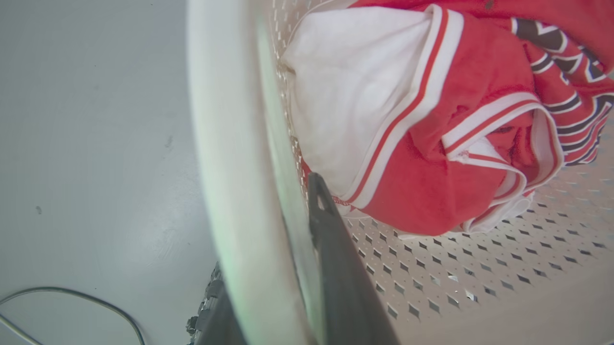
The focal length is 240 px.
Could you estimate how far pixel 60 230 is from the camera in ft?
1.139

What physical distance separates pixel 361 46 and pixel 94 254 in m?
0.473

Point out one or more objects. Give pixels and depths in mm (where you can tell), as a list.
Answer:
- red-and-white jersey [431, 144]
- floor [96, 144]: 342 mm

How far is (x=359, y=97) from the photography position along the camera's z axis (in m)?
0.163

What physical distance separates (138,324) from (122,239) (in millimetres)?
149

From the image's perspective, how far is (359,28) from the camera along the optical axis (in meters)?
0.163

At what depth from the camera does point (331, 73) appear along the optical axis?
0.166 m

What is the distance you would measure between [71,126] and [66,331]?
1.113ft

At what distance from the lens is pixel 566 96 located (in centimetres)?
17.2

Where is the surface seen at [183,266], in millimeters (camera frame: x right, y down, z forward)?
(-196, 165, 369)

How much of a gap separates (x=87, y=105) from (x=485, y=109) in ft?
1.609

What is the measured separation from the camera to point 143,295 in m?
0.367

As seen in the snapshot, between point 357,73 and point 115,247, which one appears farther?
point 115,247

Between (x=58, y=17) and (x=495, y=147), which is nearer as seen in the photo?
(x=495, y=147)

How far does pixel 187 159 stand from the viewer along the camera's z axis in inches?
14.01

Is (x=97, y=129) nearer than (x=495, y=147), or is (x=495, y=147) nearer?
(x=495, y=147)

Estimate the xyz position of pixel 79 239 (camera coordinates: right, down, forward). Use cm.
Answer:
(-35.3, 12.0, 34.9)

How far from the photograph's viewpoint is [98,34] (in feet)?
1.084
